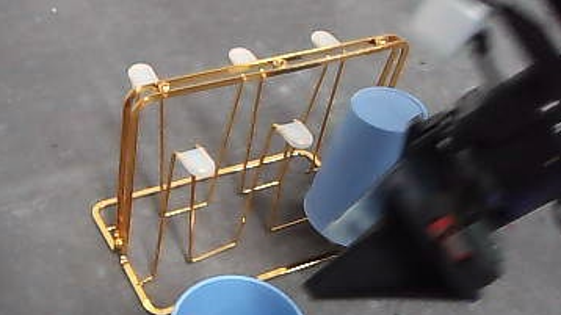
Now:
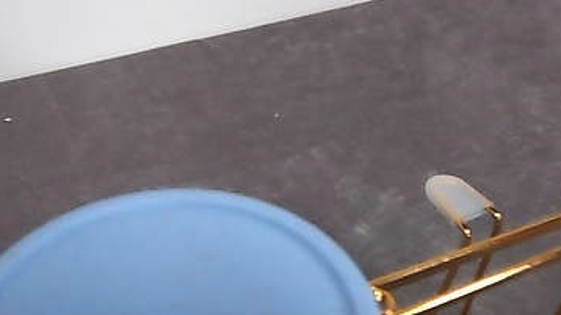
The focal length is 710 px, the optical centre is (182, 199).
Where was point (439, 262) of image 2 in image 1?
[310, 57]
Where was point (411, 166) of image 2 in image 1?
hidden
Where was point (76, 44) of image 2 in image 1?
out of view
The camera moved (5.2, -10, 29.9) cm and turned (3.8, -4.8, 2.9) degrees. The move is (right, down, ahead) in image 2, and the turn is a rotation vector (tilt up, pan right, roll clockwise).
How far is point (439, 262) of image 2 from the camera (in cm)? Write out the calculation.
Match in image 1: (310, 57)
Lens distortion: small
With the camera's turn undone = (310, 57) rotated by (-3.8, 4.8, -2.9) degrees = (364, 95)
Shift in y = 95 − 262 = -167 px
Pixels from centre = 95 − 199 = -104 px
Depth = (focal length × move down − pixels from centre × move ahead) / shift = (710 × (-10) − (-104) × 29.9) / (-167) = (-7100 − (-3109.6)) / (-167) = -3990.4 / (-167) = 23.9 cm
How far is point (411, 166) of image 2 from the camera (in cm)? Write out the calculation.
Match in image 1: hidden, so can't triangulate
Depth ≈ 54.5 cm
